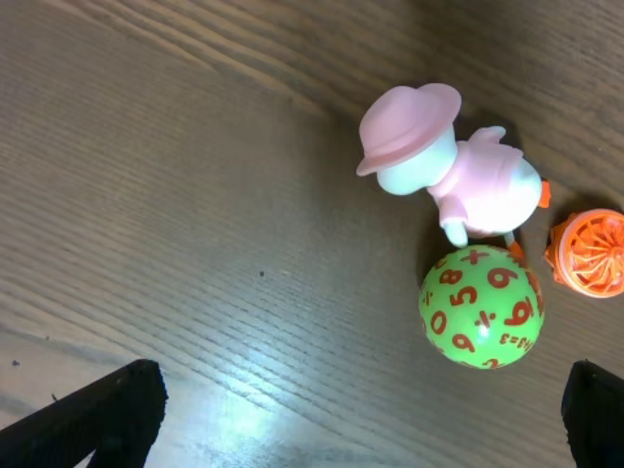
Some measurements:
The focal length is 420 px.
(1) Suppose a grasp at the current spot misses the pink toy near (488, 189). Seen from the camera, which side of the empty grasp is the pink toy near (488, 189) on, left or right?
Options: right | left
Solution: right
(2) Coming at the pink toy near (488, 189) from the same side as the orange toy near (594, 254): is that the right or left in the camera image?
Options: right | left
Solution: right
